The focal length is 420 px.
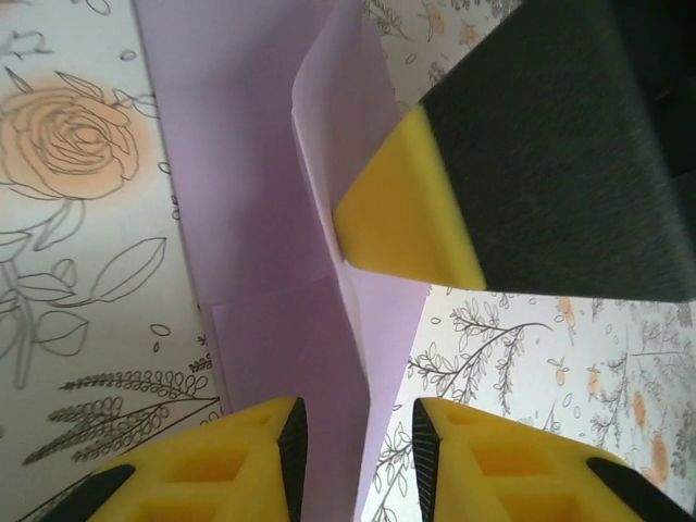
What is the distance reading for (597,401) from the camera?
235 millimetres

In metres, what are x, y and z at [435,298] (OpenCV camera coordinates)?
(0.032, 0.014, 0.163)

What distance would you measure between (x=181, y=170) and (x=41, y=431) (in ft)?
0.212

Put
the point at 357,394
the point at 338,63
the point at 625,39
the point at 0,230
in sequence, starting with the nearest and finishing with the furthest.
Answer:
the point at 625,39
the point at 0,230
the point at 357,394
the point at 338,63

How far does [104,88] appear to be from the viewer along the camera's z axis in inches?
3.96

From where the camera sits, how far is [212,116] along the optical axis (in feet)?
0.385

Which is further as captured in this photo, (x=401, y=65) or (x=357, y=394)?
(x=401, y=65)

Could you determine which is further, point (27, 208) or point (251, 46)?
point (251, 46)

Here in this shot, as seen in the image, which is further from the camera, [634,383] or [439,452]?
[634,383]

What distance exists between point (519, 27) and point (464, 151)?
2.0 centimetres

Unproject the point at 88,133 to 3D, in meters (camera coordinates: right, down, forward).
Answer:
(-0.060, -0.030, 0.096)

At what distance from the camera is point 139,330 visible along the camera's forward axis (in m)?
0.095

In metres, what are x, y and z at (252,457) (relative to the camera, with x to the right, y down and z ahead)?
(-0.016, 0.031, 0.067)

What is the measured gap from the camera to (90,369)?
0.088m

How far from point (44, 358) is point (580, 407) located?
23.5 cm

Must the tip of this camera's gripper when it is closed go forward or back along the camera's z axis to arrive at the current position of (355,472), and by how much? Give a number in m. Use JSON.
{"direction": "forward", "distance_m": 0.029}

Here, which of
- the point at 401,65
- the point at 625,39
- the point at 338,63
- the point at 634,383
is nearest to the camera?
the point at 625,39

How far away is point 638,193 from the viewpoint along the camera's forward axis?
64mm

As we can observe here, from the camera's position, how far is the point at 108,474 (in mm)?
63

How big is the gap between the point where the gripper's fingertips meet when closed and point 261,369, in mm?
32

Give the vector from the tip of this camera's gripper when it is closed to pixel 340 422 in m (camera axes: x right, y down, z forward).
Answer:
(-0.005, 0.013, 0.029)

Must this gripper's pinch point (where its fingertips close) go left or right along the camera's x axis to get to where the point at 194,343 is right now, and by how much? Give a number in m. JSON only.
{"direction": "left", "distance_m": 0.040}

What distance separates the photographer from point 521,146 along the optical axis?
69 millimetres

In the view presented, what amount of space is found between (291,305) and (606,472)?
0.273 ft

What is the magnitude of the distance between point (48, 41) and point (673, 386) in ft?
1.373

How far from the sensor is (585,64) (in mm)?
63

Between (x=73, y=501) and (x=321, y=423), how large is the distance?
2.75 inches
